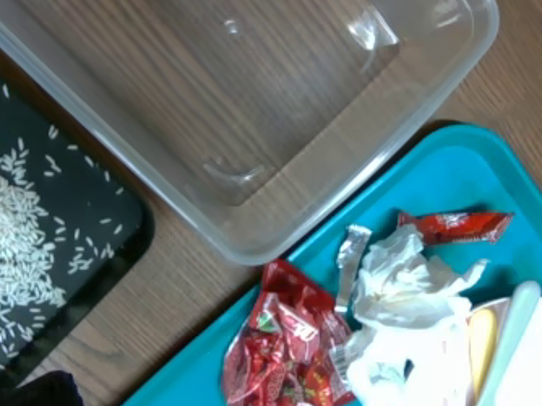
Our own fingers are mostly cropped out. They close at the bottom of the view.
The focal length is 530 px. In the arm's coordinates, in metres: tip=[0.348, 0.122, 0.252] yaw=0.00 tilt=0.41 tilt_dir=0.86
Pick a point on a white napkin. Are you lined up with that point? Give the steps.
White napkin: at (408, 309)
Going straight down, the gripper lands at: (234, 230)
Gap right in the picture ≈ 0.109 m
Gap up in the picture ≈ -0.060 m
Picture right, in the arm's axes = (cos(yaw), sin(yaw)) = (cos(0.00), sin(0.00)) = (1.000, 0.000)
Picture up, in the arm's axes = (-sin(yaw), cos(yaw)) = (0.000, 1.000)
Move = gap right × picture right + gap up × picture up = 0.109 × (1.000, 0.000) + (-0.060) × (0.000, 1.000) = (0.109, -0.060) m
Target = tip + move = (0.348, 0.122) + (0.109, -0.060) = (0.457, 0.062) m
Length of the move = √(0.109² + (-0.060)²) = 0.124 m
Lined up (within 0.02 m)? 0.124 ≥ 0.02, so no
